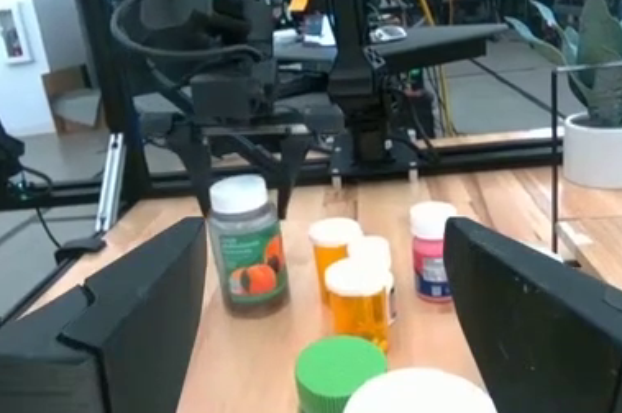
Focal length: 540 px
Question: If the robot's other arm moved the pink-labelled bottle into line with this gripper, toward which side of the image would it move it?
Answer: Left

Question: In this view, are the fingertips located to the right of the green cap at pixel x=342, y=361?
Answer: No

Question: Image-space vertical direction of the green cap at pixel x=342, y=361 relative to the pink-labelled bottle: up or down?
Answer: Down

